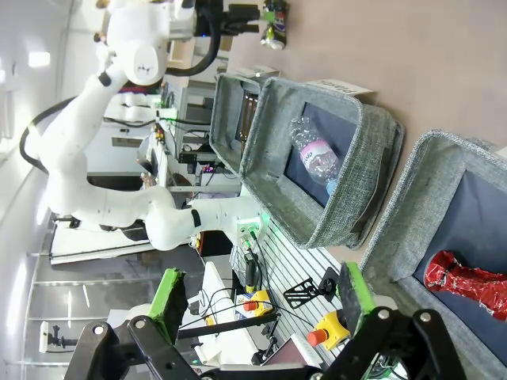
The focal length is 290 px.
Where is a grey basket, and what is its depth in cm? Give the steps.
Position in the image: (344, 223)
Edges: (295, 244), (338, 93)
Size in the image = √((338 - 295)² + (244 - 93)²) = 157 px
Physical size ≈ 22.5 cm
Distance from the camera = focal length · physical size / size in the image = 290 · 22.5 / 157 = 41.6 cm
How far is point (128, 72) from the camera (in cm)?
48.7
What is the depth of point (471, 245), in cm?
26.8
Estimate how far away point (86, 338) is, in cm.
8.9
